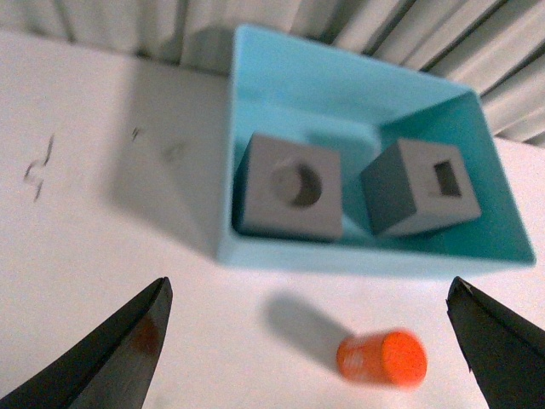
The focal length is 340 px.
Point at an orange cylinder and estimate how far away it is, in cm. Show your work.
Pixel: (387, 358)
Edge pixels: (381, 333), (381, 383)
Apparent size = 383 - 333 = 50 px
True size ≈ 3.8 cm
Depth = focal length * true size / apparent size = 340 * 3.8 / 50 = 25.8 cm
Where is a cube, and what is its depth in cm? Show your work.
Pixel: (417, 185)
Edge pixels: (365, 195), (466, 173)
Apparent size = sqrt((466 - 365)^2 + (195 - 173)^2) = 103 px
True size ≈ 11.4 cm
Depth = focal length * true size / apparent size = 340 * 11.4 / 103 = 37.6 cm
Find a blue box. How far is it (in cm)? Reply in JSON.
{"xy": [388, 108], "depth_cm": 45.2}
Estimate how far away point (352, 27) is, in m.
0.366
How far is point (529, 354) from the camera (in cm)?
7.2
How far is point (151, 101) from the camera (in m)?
0.394
